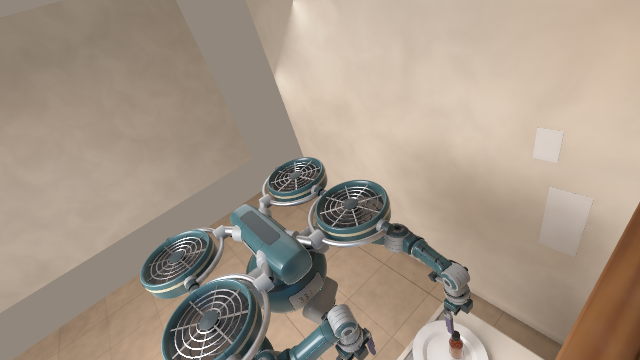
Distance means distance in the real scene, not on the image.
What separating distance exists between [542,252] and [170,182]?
4.42 m

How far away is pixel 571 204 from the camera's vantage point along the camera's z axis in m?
1.25

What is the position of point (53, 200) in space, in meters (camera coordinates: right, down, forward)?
(-3.259, 0.251, 3.556)

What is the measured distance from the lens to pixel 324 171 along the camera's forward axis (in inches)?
44.42

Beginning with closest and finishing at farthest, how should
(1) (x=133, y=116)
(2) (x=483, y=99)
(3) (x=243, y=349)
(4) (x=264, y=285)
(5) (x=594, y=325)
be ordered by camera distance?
(5) (x=594, y=325) → (3) (x=243, y=349) → (4) (x=264, y=285) → (2) (x=483, y=99) → (1) (x=133, y=116)

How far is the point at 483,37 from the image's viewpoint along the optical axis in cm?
115.4

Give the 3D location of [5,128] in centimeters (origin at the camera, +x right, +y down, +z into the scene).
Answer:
(-338.2, -55.4, 312.7)

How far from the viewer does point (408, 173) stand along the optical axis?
1.96 m

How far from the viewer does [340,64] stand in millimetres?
1876

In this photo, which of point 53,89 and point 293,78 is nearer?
point 293,78

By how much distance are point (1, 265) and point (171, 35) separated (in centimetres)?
344.4

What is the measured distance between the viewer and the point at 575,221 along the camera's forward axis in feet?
4.20

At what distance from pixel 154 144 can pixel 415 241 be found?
4.12m

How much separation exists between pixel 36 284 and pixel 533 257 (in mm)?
5296

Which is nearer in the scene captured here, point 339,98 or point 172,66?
point 339,98

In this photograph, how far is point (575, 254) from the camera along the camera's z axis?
136.5 centimetres

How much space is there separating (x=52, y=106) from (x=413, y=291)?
13.992ft

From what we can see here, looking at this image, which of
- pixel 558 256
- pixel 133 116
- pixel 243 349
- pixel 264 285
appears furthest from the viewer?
pixel 133 116

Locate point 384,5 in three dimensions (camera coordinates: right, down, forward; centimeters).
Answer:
(31.2, -84.4, 140.6)

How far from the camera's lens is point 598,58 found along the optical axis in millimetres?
934

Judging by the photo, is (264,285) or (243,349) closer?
(243,349)

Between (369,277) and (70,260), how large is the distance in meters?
3.97

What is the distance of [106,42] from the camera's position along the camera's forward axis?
3.42 metres
